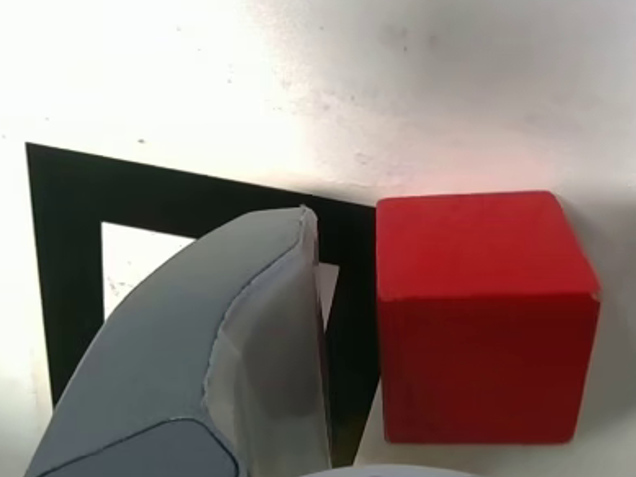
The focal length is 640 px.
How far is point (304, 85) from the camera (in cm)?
13.7
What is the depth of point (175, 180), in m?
0.153
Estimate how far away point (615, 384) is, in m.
0.175
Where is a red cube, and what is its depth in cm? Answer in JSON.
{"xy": [484, 314], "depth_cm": 11.0}
